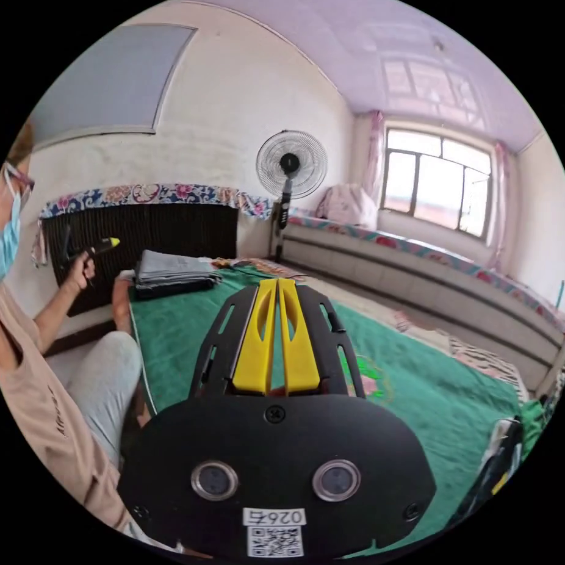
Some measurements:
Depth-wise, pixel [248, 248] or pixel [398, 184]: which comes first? pixel [248, 248]
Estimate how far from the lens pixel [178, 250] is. approximately 4.6 ft
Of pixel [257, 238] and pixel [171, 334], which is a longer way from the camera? pixel [257, 238]
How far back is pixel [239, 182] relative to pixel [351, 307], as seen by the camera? approximately 2.1 ft
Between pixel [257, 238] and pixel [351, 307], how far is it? approximately 5.0 ft
